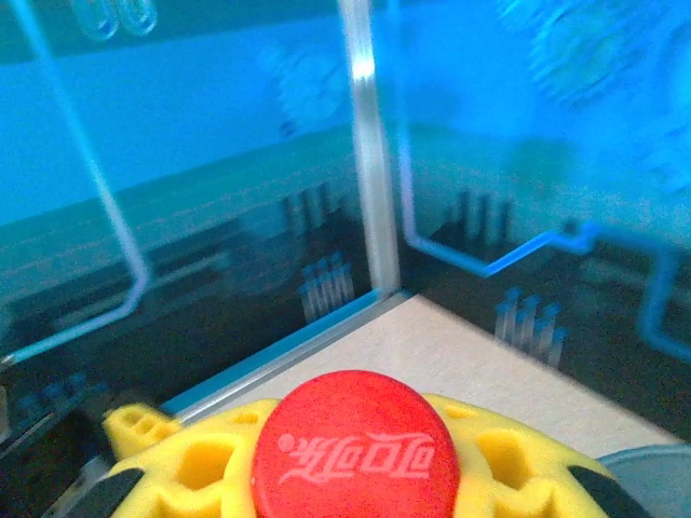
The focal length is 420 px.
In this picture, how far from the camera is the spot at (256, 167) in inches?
Approximately 30.4 inches.

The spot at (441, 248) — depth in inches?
Approximately 34.1 inches.

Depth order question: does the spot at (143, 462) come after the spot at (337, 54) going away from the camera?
No.

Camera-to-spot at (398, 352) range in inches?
Approximately 33.0 inches.

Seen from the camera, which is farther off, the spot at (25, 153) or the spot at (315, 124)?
The spot at (315, 124).

